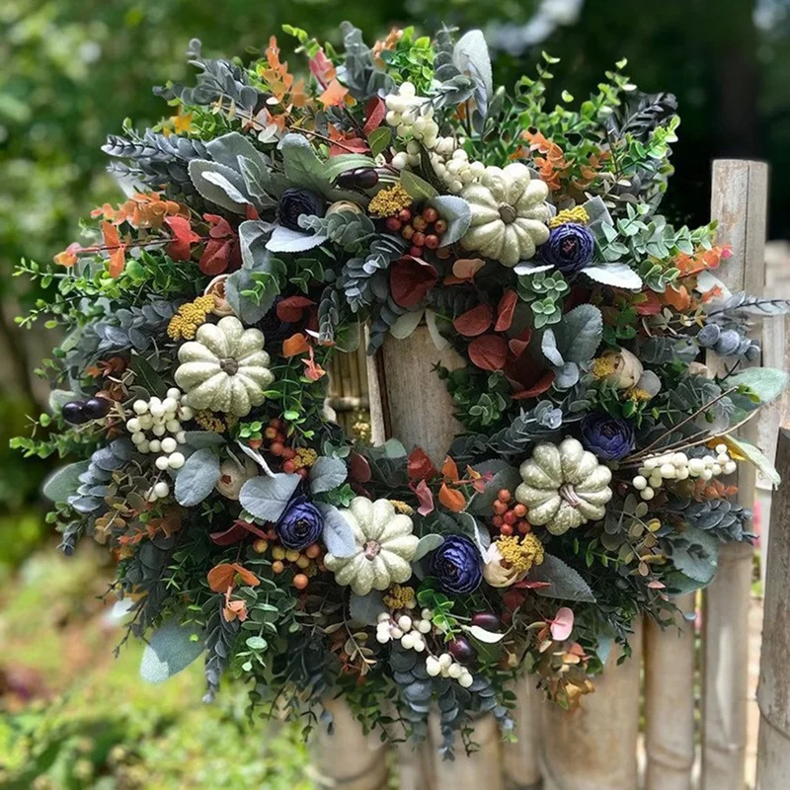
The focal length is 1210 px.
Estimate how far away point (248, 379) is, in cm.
93.8
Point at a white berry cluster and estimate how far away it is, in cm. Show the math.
Position in the image: (680, 469)
Edges: (631, 481), (731, 458)
Span in the image = √((731 - 631)² + (481 - 458)²) = 103 px
Physical span ≈ 8.2 cm
Depth = focal length · physical span / span in the image = 1210 · 8.2 / 103 = 96.3 cm
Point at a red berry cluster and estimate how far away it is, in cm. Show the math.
Position in the image: (419, 228)
Edges: (387, 220), (441, 235)
Span in the image = √((441 - 387)² + (235 - 220)²) = 56 px
Physical span ≈ 4.4 cm
Depth = focal length · physical span / span in the image = 1210 · 4.4 / 56 = 95.1 cm
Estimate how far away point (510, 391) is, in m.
1.00
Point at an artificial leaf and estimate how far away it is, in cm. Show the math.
Position in the image: (170, 651)
Edges: (142, 677), (193, 628)
Span in the image = √((193 - 142)² + (677 - 628)²) = 71 px
Physical span ≈ 5.8 cm
Depth = focal length · physical span / span in the image = 1210 · 5.8 / 71 = 98.8 cm
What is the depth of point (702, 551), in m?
1.02
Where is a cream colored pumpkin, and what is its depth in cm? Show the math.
Position in the image: (507, 214)
Edges: (501, 263), (513, 162)
Span in the image = √((513 - 501)² + (263 - 162)²) = 102 px
Physical span ≈ 8.0 cm
Depth = focal length · physical span / span in the image = 1210 · 8.0 / 102 = 94.9 cm
